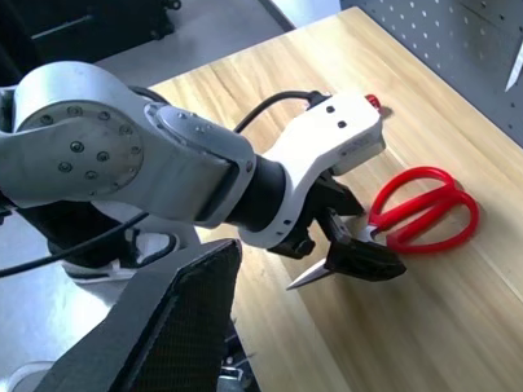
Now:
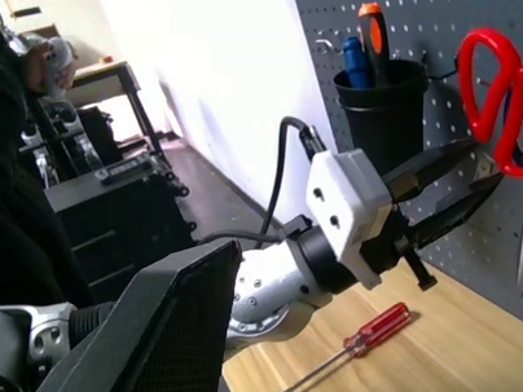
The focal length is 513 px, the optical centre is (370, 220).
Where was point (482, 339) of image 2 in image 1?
[457, 149]
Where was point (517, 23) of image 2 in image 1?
out of view
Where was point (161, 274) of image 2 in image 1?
on the gripper
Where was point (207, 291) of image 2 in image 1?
on the gripper
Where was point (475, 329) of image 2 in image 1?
[452, 136]
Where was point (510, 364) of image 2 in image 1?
[483, 180]
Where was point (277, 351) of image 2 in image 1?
hidden
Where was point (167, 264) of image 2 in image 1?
on the gripper
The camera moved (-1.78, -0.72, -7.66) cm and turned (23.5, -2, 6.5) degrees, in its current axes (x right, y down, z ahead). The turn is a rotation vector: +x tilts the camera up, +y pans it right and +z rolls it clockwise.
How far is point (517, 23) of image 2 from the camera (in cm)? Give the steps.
Match in image 1: out of view, so can't triangulate
Estimated depth ≈ 38.5 cm
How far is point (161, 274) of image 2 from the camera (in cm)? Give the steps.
Match in image 1: it moves with the camera, so can't triangulate
Estimated depth ≈ 7.6 cm
